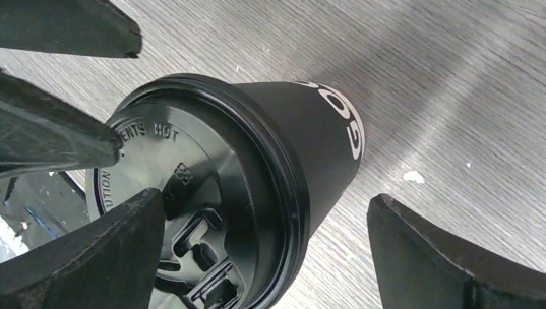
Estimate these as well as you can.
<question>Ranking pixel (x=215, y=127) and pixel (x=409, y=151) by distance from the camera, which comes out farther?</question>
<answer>Pixel (x=409, y=151), I'd say.</answer>
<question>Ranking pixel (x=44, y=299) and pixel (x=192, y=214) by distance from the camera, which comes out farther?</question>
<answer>Pixel (x=192, y=214), I'd say.</answer>
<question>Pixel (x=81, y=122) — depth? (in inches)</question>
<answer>Roughly 4.9 inches from the viewpoint.</answer>
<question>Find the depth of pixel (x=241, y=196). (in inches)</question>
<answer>5.2 inches.</answer>
